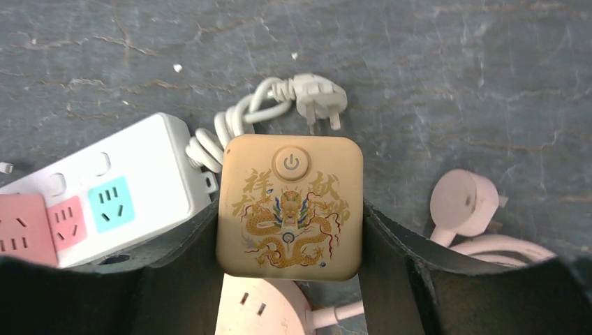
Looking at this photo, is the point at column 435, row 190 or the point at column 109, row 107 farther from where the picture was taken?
The point at column 109, row 107
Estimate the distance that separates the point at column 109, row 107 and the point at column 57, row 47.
Approx. 8.5 cm
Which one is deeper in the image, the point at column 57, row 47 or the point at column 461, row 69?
The point at column 57, row 47
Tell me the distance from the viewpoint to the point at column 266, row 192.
Approx. 11.3 cm
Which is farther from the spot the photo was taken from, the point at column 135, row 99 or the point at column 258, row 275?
The point at column 135, row 99
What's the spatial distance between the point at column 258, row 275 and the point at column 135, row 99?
Approx. 21.1 cm
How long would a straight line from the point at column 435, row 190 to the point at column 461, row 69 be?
Approx. 8.4 cm
